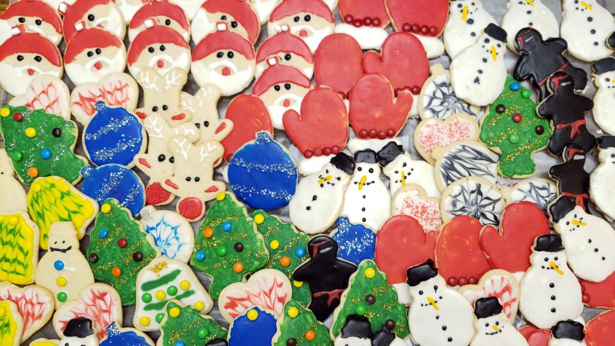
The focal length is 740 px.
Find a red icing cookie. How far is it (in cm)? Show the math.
Pixel: (514, 236)
Opposite edges: (492, 266), (537, 206)
Size in pixels = sqrt((537 - 492)^2 + (266 - 206)^2) = 75 px
True size: about 7.1 cm
Distance from the camera = focal length * true size / size in pixels = 740 * 7.1 / 75 = 70.1 cm
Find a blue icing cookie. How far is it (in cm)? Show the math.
Pixel: (262, 173)
Opposite edges: (251, 141), (275, 208)
Size in pixels = sqrt((275 - 251)^2 + (208 - 141)^2) = 71 px
True size: about 6.8 cm
Distance from the camera = focal length * true size / size in pixels = 740 * 6.8 / 71 = 70.9 cm
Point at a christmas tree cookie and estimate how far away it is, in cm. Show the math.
Pixel: (119, 248)
Opposite edges: (111, 198), (127, 305)
Size in pixels = sqrt((127 - 111)^2 + (305 - 198)^2) = 108 px
True size: about 10.2 cm
Distance from the camera = focal length * true size / size in pixels = 740 * 10.2 / 108 = 69.9 cm
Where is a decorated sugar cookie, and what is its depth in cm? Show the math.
Pixel: (549, 285)
Opposite edges: (548, 234), (550, 327)
Size in pixels = sqrt((550 - 548)^2 + (327 - 234)^2) = 93 px
True size: about 8.7 cm
Distance from the camera = focal length * true size / size in pixels = 740 * 8.7 / 93 = 69.2 cm
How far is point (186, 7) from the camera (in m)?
0.764
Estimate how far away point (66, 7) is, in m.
0.760
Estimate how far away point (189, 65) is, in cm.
74.8
